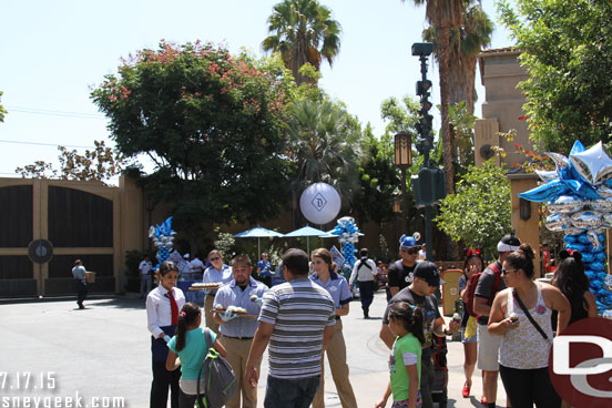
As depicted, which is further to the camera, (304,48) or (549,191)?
(304,48)

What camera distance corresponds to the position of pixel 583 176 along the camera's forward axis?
22.4 ft

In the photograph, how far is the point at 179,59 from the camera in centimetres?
2831

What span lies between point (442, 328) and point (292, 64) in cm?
3413

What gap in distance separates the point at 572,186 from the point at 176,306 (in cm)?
432

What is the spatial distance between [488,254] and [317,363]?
51.5 ft

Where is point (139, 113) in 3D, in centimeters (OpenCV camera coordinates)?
(-725, -393, 2827)

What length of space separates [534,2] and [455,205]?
394 inches

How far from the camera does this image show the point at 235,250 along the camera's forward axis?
29.5 meters

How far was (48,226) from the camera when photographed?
29454mm

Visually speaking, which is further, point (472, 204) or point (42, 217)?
point (42, 217)

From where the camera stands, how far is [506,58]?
83.1 feet

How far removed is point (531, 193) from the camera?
7.36m

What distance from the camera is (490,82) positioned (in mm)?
25476

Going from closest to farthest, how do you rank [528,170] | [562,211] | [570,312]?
[570,312] → [562,211] → [528,170]

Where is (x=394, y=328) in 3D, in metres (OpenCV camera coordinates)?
(0.67, 0.95, 4.89)

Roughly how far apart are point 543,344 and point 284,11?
117 ft

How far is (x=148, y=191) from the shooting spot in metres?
31.1

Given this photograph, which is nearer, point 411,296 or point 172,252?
point 411,296

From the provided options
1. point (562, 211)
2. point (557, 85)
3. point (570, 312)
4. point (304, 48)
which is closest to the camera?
point (570, 312)

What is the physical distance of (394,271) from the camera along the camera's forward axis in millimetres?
7331

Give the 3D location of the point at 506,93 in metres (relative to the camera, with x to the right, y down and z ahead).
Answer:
(7.88, -4.34, 25.34)

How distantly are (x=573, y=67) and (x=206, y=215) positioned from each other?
20.8 metres
